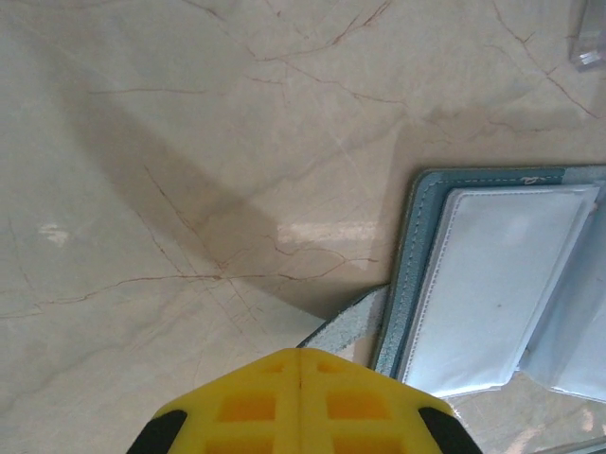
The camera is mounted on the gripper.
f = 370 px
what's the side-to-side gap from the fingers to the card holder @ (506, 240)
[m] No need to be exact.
0.07 m right
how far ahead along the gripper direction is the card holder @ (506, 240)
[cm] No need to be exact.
4 cm
